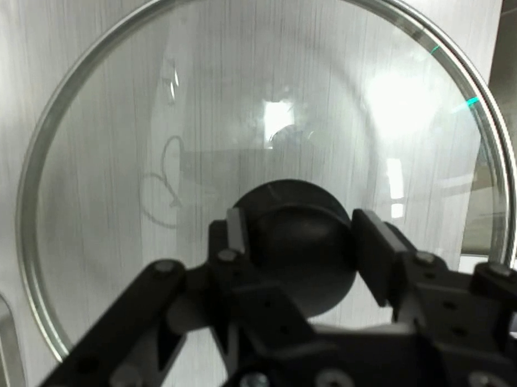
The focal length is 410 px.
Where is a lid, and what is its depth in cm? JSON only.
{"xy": [241, 90], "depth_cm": 31.6}
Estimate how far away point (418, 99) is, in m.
0.304
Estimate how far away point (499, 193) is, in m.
0.212
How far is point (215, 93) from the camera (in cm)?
31.9
